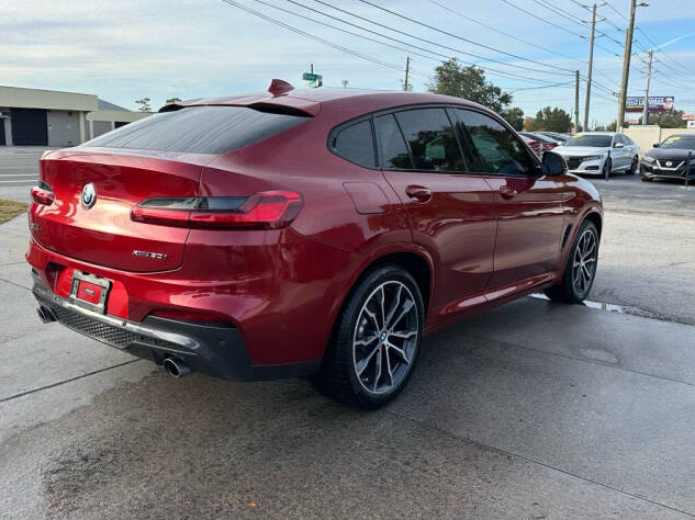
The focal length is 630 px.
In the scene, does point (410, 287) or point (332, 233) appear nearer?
point (332, 233)

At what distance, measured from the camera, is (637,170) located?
27.1 meters

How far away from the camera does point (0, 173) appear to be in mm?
18641

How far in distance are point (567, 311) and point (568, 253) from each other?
52cm

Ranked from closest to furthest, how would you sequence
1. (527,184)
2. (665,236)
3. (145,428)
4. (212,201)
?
(212,201) → (145,428) → (527,184) → (665,236)

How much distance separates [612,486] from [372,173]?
1808 mm

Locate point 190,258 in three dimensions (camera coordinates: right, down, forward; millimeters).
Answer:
(-665, -7, 2658)

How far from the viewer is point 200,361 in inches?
108

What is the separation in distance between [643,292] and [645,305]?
497mm

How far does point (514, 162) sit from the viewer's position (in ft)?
15.1

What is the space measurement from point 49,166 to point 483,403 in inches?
106

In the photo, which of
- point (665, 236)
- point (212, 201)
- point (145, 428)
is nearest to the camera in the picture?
point (212, 201)

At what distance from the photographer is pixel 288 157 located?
2927 millimetres

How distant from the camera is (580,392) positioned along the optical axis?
3.80 m

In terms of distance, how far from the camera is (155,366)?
3951 millimetres

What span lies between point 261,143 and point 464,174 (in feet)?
5.09

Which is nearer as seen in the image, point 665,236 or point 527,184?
point 527,184

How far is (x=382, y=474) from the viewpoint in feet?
9.40

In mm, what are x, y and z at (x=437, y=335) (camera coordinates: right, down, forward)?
(676, 564, 4818)

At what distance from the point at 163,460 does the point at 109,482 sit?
0.26 metres

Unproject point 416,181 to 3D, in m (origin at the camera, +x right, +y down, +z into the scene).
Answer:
(0.38, -0.44, 3.53)

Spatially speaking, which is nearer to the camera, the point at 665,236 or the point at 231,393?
the point at 231,393

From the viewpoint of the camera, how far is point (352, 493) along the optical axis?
2.72 m
